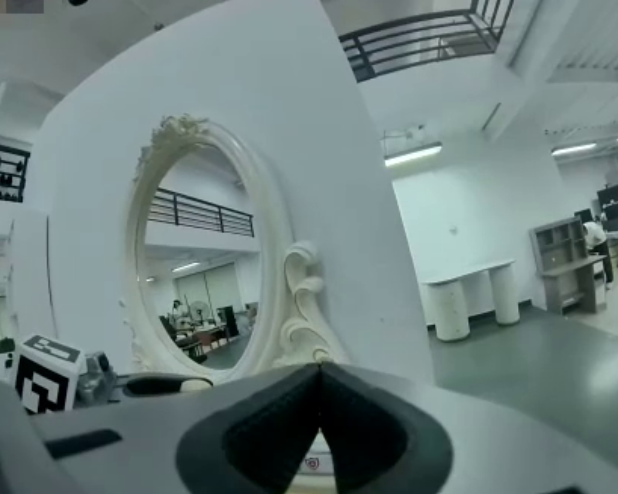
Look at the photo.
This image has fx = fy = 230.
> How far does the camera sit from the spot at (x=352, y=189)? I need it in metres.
0.402 metres
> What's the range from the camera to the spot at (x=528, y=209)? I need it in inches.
91.1 inches
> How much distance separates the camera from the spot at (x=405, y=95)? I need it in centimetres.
196.9 centimetres
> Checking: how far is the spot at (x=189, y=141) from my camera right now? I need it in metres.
0.504 metres
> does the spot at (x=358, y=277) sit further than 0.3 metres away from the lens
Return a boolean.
True
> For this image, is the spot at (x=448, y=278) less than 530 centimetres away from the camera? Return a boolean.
True
